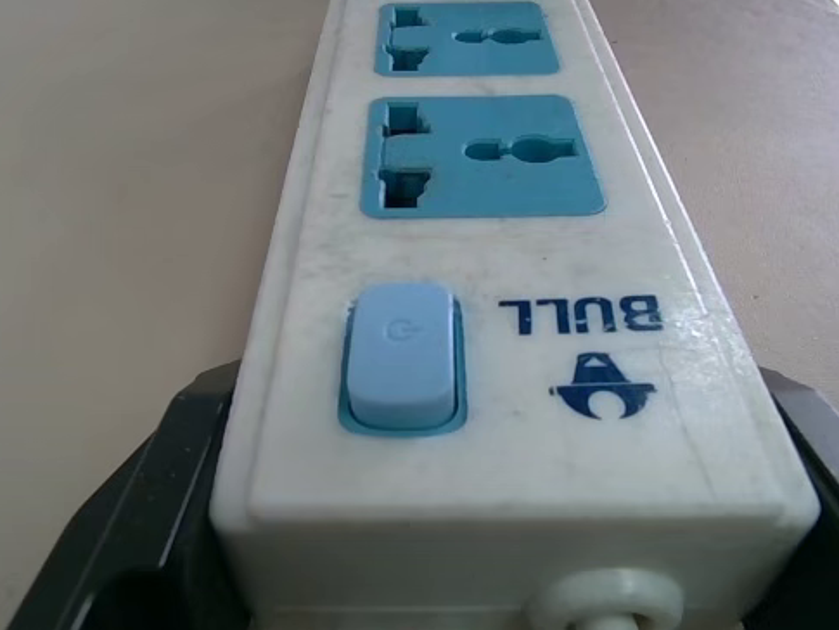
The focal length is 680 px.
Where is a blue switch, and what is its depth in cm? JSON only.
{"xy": [400, 366], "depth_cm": 6.9}
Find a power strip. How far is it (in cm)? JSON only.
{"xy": [507, 435], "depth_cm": 6.7}
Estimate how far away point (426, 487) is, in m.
0.063
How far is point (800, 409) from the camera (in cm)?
7.4
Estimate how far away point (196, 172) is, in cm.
15.6
